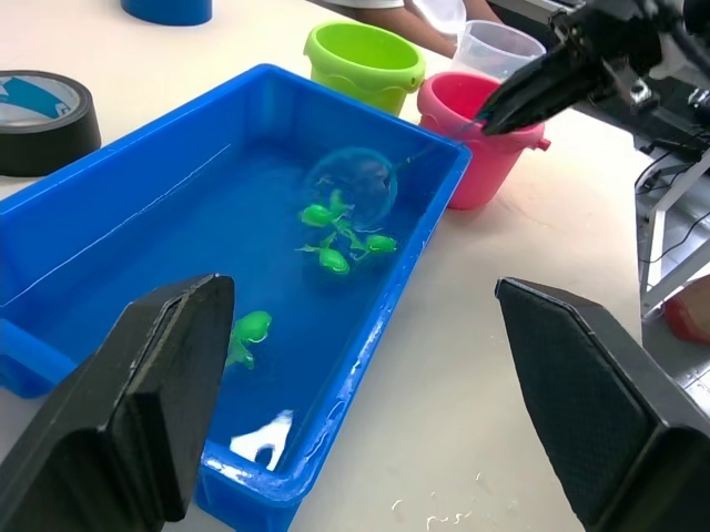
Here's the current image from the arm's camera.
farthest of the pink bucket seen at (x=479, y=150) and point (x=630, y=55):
The pink bucket seen at (x=479, y=150)
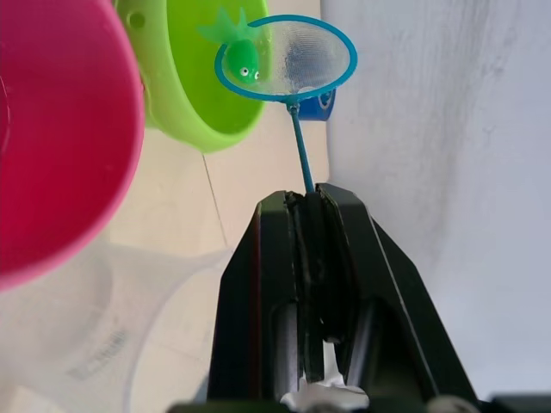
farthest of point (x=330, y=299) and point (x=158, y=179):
Point (x=158, y=179)
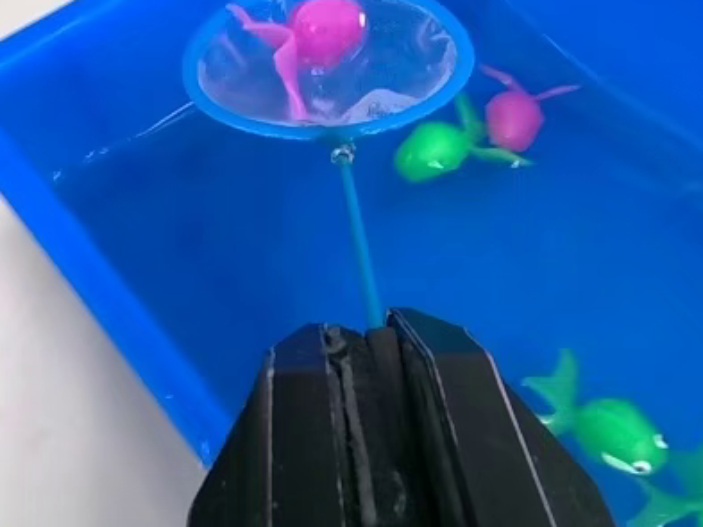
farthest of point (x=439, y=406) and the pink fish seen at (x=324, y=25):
The pink fish seen at (x=324, y=25)
